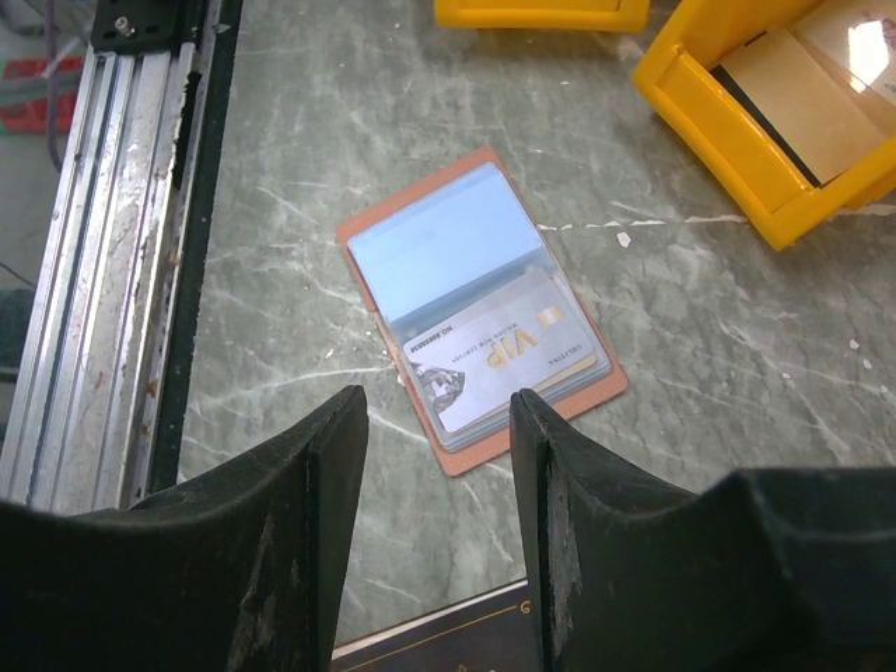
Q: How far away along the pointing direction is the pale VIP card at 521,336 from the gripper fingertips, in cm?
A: Approximately 9.7 centimetres
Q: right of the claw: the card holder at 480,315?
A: Yes
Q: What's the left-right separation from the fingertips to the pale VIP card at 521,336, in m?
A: Right: 0.035 metres
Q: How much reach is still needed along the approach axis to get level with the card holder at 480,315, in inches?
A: Approximately 4.3 inches
